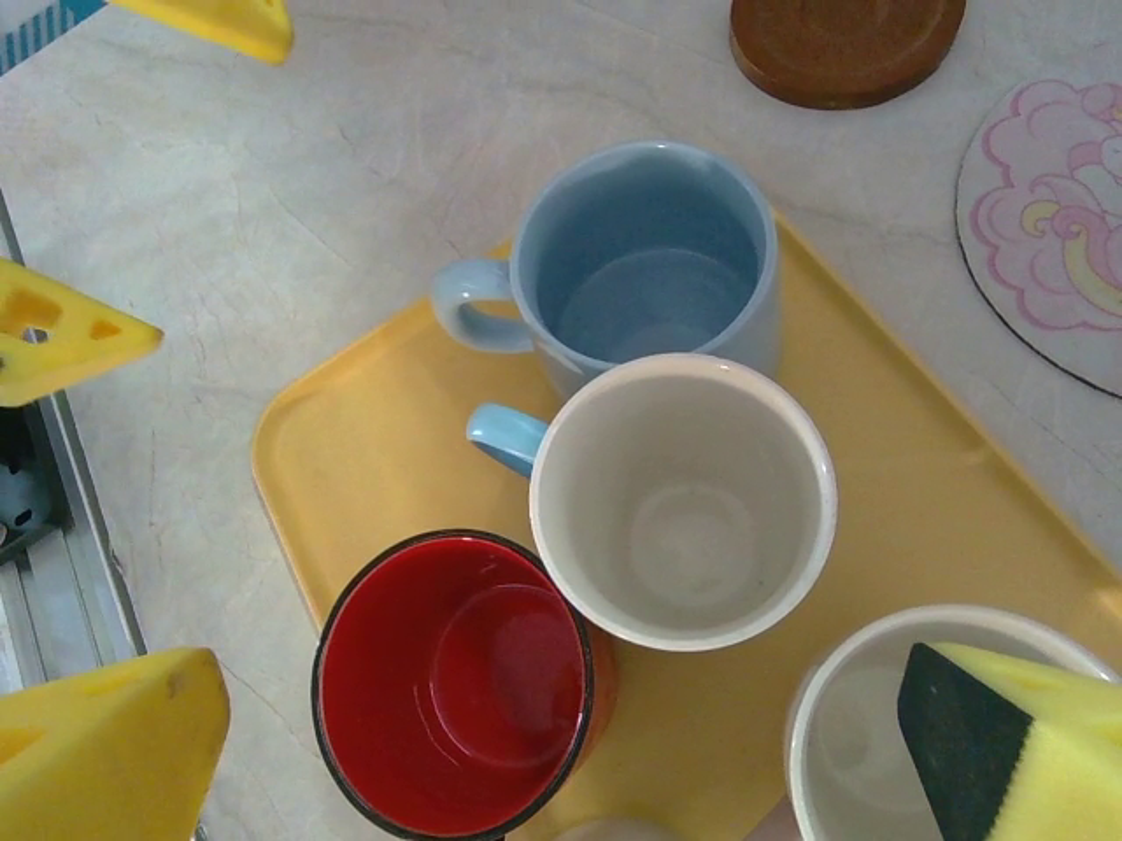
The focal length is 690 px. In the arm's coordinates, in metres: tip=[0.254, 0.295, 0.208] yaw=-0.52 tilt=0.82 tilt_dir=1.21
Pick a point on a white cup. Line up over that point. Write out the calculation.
White cup: at (684, 491)
Spot straight below the gripper: (647, 675)
Offset right in the picture ≈ 0.020 m
Offset up in the picture ≈ 0.070 m
Picture right, in the arm's axes = (cos(yaw), sin(yaw)) = (cos(-0.52), sin(-0.52)) = (0.868, -0.497)
Picture up, in the arm's axes = (-sin(yaw), cos(yaw)) = (0.497, 0.868)
Move = offset right × picture right + offset up × picture up = 0.020 × (0.868, -0.497) + 0.070 × (0.497, 0.868) = (0.052, 0.051) m
Target = tip + move = (0.254, 0.295) + (0.052, 0.051) = (0.306, 0.346) m
Distance to move = √(0.052² + 0.051²) = 0.073 m
Lined up before moving (within 0.02 m)? 0.073 ≥ 0.02, so no
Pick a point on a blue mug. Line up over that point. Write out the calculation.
Blue mug: at (644, 254)
Spot straight below the gripper: (647, 675)
Offset right in the picture ≈ 0.010 m
Offset up in the picture ≈ 0.182 m
Picture right, in the arm's axes = (cos(yaw), sin(yaw)) = (cos(-0.52), sin(-0.52)) = (0.868, -0.497)
Picture up, in the arm's axes = (-sin(yaw), cos(yaw)) = (0.497, 0.868)
Move = offset right × picture right + offset up × picture up = 0.010 × (0.868, -0.497) + 0.182 × (0.497, 0.868) = (0.099, 0.153) m
Target = tip + move = (0.254, 0.295) + (0.099, 0.153) = (0.353, 0.448) m
Distance to move = √(0.099² + 0.153²) = 0.182 m
Lined up before moving (within 0.02 m)? 0.182 ≥ 0.02, so no
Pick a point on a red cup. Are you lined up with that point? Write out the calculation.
Red cup: at (465, 687)
Spot straight below the gripper: (647, 675)
Offset right in the picture ≈ -0.074 m
Offset up in the picture ≈ -0.004 m
Picture right, in the arm's axes = (cos(yaw), sin(yaw)) = (cos(-0.52), sin(-0.52)) = (0.868, -0.497)
Picture up, in the arm's axes = (-sin(yaw), cos(yaw)) = (0.497, 0.868)
Move = offset right × picture right + offset up × picture up = -0.074 × (0.868, -0.497) + (-0.004) × (0.497, 0.868) = (-0.066, 0.033) m
Target = tip + move = (0.254, 0.295) + (-0.066, 0.033) = (0.188, 0.328) m
Distance to move = √((-0.066)² + 0.033²) = 0.074 m
Lined up (within 0.02 m)? 0.074 ≥ 0.02, so no
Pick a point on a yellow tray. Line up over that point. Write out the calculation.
Yellow tray: at (363, 459)
Spot straight below the gripper: (647, 675)
Offset right in the picture ≈ -0.128 m
Offset up in the picture ≈ 0.097 m
Picture right, in the arm's axes = (cos(yaw), sin(yaw)) = (cos(-0.52), sin(-0.52)) = (0.868, -0.497)
Picture up, in the arm's axes = (-sin(yaw), cos(yaw)) = (0.497, 0.868)
Move = offset right × picture right + offset up × picture up = -0.128 × (0.868, -0.497) + 0.097 × (0.497, 0.868) = (-0.063, 0.148) m
Target = tip + move = (0.254, 0.295) + (-0.063, 0.148) = (0.191, 0.443) m
Distance to move = √((-0.063)² + 0.148²) = 0.161 m
Lined up before moving (within 0.02 m)? 0.161 ≥ 0.02, so no
